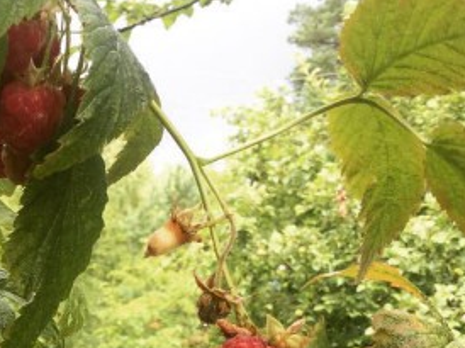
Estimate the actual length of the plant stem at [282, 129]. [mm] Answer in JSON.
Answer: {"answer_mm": 56}
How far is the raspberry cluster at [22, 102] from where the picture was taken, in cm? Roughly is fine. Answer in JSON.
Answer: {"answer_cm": 47}
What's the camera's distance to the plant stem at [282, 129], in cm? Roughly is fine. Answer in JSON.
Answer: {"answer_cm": 53}
